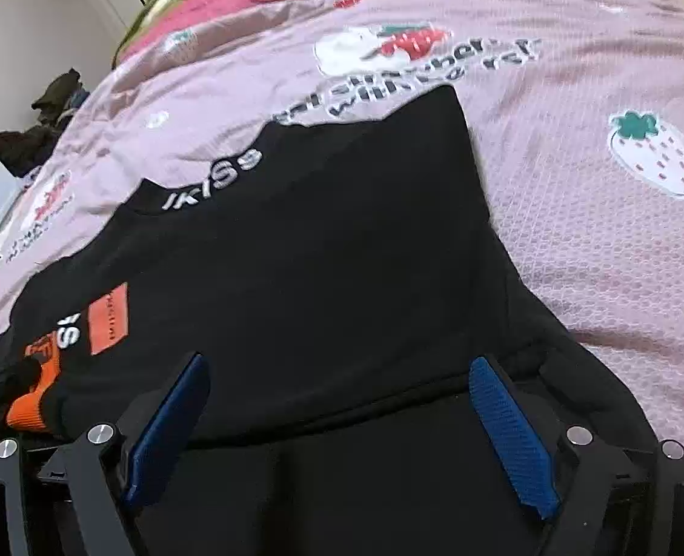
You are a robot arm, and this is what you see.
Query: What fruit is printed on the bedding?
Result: The bedding is printed with strawberries.
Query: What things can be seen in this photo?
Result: A black garment with white lettering and orange patches, a pink printed bedspread, some dark items in the background, and a gripper with two blue pads.
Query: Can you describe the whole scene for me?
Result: A black garment with white letters and orange details lies spread on a pale pink printed cover. Two dark gripper fingers with blue pads reach in from the bottom of the view. A pile of dark items sits in the background at the upper left, near a pale wall.
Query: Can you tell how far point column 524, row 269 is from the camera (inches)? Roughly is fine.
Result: 6
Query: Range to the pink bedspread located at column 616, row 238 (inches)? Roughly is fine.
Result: 5
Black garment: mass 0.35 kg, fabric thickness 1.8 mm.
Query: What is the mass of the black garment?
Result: The black garment has a mass of 0.35 kg.
